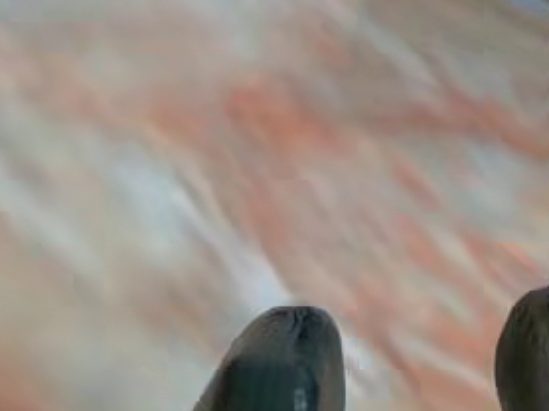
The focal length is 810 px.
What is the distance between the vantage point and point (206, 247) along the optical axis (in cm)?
26.7

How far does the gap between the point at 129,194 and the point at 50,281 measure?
0.053 metres

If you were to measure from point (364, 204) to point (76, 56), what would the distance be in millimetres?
130

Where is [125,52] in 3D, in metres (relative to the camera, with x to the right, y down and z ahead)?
(-0.062, -0.064, 0.355)

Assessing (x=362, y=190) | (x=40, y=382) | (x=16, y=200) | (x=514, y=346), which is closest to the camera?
(x=514, y=346)

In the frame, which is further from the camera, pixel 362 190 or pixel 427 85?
pixel 427 85

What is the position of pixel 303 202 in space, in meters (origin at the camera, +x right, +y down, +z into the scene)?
(0.012, -0.001, 0.313)

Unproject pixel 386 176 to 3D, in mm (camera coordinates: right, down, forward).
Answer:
(51, -12, 360)

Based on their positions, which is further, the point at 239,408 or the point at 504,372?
the point at 504,372

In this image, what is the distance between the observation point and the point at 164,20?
0.397m

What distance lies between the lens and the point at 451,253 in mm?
328

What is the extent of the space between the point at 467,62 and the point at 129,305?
36.7cm

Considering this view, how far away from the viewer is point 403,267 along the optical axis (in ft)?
1.004

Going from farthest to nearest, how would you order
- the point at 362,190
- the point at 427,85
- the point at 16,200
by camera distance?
the point at 427,85 → the point at 362,190 → the point at 16,200

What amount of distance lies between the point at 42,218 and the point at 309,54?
223 millimetres

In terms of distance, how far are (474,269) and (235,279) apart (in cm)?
11.6

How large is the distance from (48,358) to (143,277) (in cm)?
4.4

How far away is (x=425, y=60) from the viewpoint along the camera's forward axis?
0.504m

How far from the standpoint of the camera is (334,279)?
282 mm

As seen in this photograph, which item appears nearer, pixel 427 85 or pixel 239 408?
pixel 239 408

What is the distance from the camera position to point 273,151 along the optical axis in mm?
336

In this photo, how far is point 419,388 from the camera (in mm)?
253

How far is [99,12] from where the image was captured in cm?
37.5
